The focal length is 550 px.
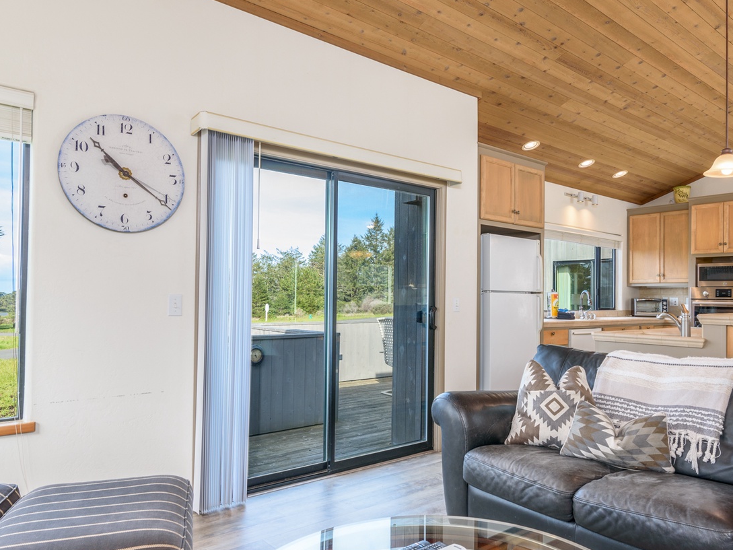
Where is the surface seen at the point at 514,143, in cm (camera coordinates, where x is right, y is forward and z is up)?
(144, 522, 127)

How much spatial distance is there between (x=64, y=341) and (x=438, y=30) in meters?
2.82

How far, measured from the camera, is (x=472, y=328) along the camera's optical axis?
14.1 ft

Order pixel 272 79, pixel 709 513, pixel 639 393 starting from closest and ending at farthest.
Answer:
pixel 709 513 → pixel 639 393 → pixel 272 79

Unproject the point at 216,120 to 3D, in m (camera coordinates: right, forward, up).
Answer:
(-0.77, 2.95, 0.80)

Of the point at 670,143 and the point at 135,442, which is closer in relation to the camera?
the point at 135,442

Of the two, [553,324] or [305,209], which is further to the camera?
[553,324]

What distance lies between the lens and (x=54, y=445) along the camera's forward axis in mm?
2632

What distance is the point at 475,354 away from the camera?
431 centimetres

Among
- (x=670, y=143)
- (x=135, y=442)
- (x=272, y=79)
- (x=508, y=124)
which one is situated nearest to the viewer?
(x=135, y=442)

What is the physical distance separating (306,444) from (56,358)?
5.03 feet

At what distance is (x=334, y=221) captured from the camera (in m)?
3.60

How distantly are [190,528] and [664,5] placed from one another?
13.5ft

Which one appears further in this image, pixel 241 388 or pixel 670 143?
pixel 670 143

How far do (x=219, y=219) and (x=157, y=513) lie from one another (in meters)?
1.66

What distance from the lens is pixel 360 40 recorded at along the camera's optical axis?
11.8 feet

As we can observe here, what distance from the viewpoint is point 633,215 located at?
715 centimetres

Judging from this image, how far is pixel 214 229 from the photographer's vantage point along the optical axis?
3028mm

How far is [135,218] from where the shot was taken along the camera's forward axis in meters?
2.87

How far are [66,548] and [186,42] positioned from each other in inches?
98.4

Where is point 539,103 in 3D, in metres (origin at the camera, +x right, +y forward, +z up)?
(1.48, 4.59, 1.46)

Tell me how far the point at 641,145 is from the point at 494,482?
4763 mm

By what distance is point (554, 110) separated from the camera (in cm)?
472
